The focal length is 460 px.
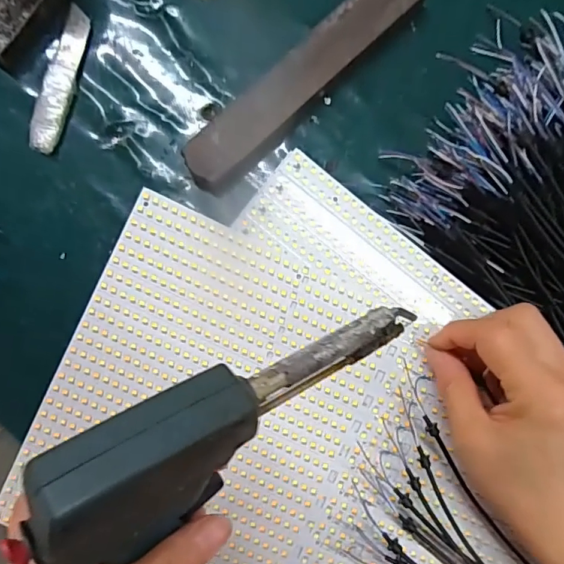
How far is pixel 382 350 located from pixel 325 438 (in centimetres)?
6.8

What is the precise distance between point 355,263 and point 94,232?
0.188 meters

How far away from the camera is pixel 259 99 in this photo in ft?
1.110

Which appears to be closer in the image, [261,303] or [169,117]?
[261,303]

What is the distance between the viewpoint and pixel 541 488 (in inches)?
8.53

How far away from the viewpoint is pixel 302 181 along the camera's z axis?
1.009ft

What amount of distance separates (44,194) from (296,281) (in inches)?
7.67

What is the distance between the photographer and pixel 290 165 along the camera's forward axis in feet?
1.011

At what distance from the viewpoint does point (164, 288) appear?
301 mm

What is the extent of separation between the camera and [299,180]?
1.008 feet

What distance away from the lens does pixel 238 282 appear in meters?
0.302

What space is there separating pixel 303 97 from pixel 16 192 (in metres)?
0.215

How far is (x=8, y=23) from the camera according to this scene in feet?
1.151

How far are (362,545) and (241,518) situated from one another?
3.19 inches

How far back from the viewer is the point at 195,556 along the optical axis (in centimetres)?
19.0

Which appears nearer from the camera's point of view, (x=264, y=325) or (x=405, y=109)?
(x=264, y=325)

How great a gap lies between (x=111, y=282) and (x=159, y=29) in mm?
190

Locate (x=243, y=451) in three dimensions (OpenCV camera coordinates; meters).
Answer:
(-0.025, 0.110, 0.291)

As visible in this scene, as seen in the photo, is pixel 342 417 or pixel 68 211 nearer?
pixel 342 417

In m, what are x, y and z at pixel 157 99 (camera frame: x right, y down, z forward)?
(-0.089, -0.129, 0.350)

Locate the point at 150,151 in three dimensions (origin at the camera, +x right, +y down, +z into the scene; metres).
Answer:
(-0.094, -0.091, 0.346)
